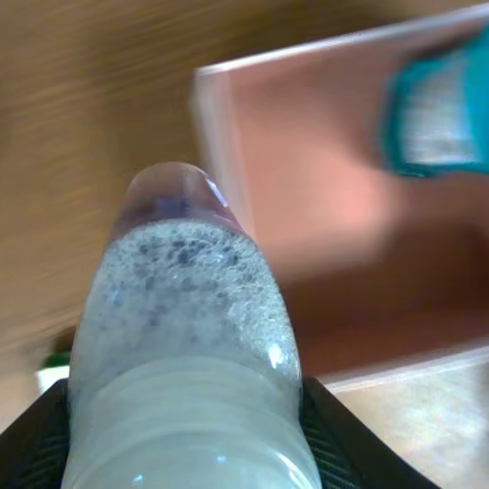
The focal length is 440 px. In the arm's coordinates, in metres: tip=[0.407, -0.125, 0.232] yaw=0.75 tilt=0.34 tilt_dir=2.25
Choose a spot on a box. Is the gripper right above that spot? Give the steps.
Box: pixel (438, 270)
Spot straight below the gripper: (187, 401)
Offset right in the picture ≈ 0.199 m
Offset up in the picture ≈ -0.011 m (as if seen from straight overhead; perspective puts the point's pixel above the landing spot)
Picture right, in the arm's axes = (cos(yaw), sin(yaw)) = (cos(0.75), sin(0.75)) = (0.732, 0.682)
Picture up, in the arm's axes = (-sin(yaw), cos(yaw)) = (-0.682, 0.732)
Move = offset right * picture right + offset up * picture up = 0.199 * (0.732, 0.682) + (-0.011) * (-0.682, 0.732) = (0.153, 0.128) m
Goal = tip + move = (0.407, -0.125) + (0.153, 0.128) = (0.560, 0.003) m
Length of the move = sqrt(0.153^2 + 0.128^2) = 0.199 m
Lined up (within 0.02 m)? 0.199 >= 0.02, so no
